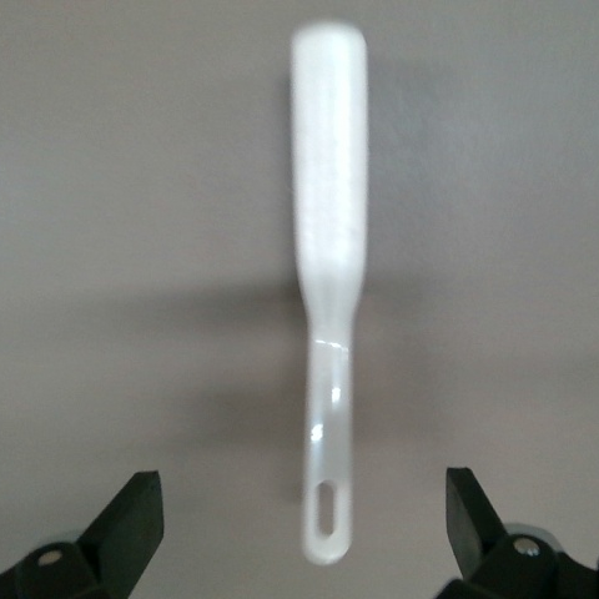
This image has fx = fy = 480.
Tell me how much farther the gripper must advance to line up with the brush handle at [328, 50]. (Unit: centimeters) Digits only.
10.4

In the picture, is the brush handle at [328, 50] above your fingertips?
yes

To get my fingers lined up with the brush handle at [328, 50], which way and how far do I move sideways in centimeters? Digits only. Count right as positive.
0.8

